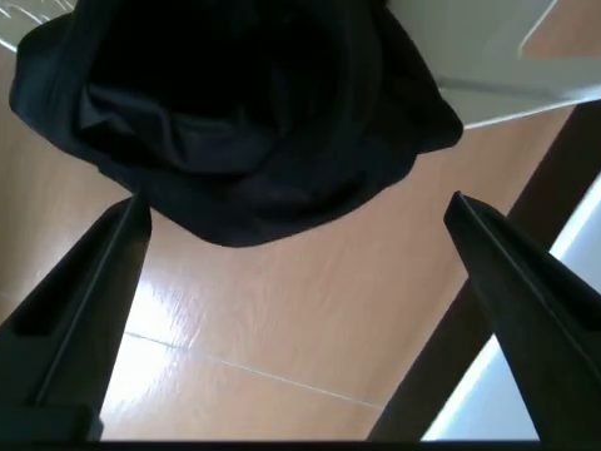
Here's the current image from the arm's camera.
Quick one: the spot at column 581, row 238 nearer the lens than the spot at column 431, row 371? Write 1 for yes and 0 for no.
1
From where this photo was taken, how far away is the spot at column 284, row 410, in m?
0.673
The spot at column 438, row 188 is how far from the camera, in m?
0.592
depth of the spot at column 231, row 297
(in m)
0.592
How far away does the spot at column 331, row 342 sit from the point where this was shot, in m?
0.647
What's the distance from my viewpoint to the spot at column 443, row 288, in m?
0.648
